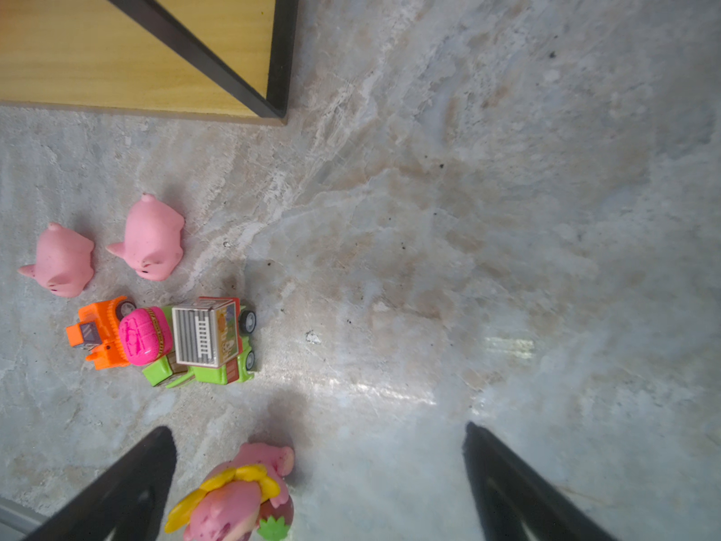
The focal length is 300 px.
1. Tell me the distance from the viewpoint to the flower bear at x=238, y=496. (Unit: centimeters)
14.0
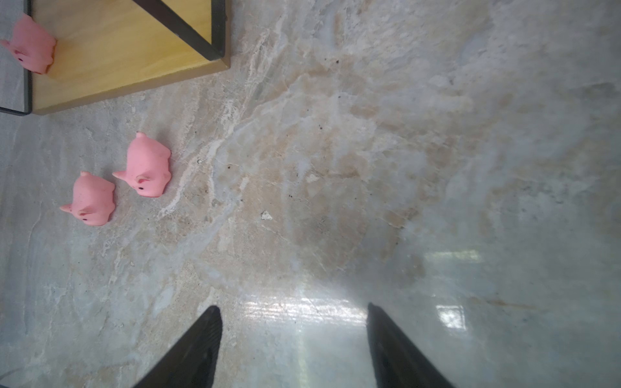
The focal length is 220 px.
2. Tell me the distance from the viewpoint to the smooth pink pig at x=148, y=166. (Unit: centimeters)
17.3
